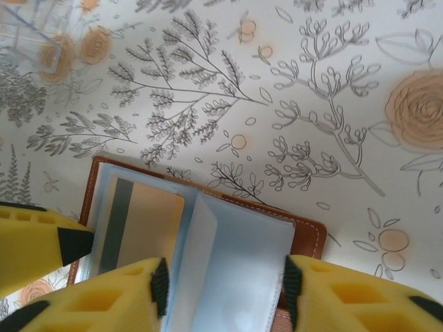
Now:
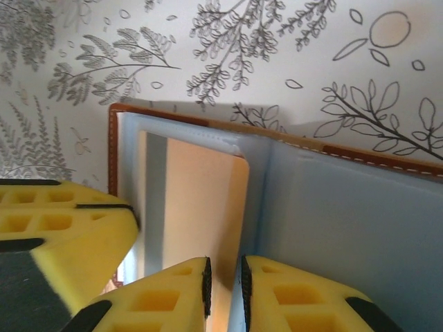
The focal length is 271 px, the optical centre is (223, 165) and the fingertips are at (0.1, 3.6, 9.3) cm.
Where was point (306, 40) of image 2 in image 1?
[205, 140]
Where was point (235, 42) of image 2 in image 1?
[171, 135]
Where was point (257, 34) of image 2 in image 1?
[182, 133]
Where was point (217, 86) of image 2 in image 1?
[158, 156]
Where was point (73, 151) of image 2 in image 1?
[42, 189]
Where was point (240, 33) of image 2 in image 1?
[173, 131]
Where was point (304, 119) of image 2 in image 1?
[202, 178]
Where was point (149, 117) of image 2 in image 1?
[122, 168]
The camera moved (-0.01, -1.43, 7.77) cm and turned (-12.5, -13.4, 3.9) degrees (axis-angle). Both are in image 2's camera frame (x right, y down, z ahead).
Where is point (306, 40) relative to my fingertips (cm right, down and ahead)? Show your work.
Match in image 1: (205, 140)
Lens distortion: small
Without the rotation = (205, 140) rotated by (12.5, 13.4, -3.9) degrees = (266, 76)
Parallax in x = 266 - 306 = -40 px
Pixels from centre = 266 - 223 = 43 px
Depth = (focal length * move right - pixels from centre * move ahead) / parallax = (271 * (-0.01) - 43 * 7.77) / (-40) = (-2.71 - 334.11) / (-40) = -336.82 / (-40) = 8.4 cm
Right of the camera = (x - centre x) * depth / focal length = (306 - 223) * 8.4 / 271 = 2.6 cm
Down from the camera = (y - centre y) * depth / focal length = (40 - 165) * 8.4 / 271 = -3.9 cm
Offset = (right, down, depth) - fingertips = (2.6, -3.9, 8.4) - (0.1, 3.6, 9.3) = (2.5, -7.5, -0.9) cm
Between the fingers? no
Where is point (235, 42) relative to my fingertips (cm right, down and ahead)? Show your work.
Match in image 1: (171, 135)
Lens distortion: small
Without the rotation = (171, 135) rotated by (12.5, 13.4, -3.9) degrees = (230, 75)
Parallax in y = 75 - 42 = 33 px
Pixels from centre = 75 - 165 = -90 px
Depth = (focal length * move down - pixels from centre * move ahead) / parallax = (271 * (-1.43) - (-90) * 7.77) / 33 = (-387.53 - (-699.3)) / 33 = 311.77 / 33 = 9.4 cm
Right of the camera = (x - centre x) * depth / focal length = (235 - 223) * 9.4 / 271 = 0.4 cm
Down from the camera = (y - centre y) * depth / focal length = (42 - 165) * 9.4 / 271 = -4.3 cm
Offset = (right, down, depth) - fingertips = (0.4, -4.3, 9.4) - (0.1, 3.6, 9.3) = (0.3, -7.9, 0.1) cm
Between the fingers? no
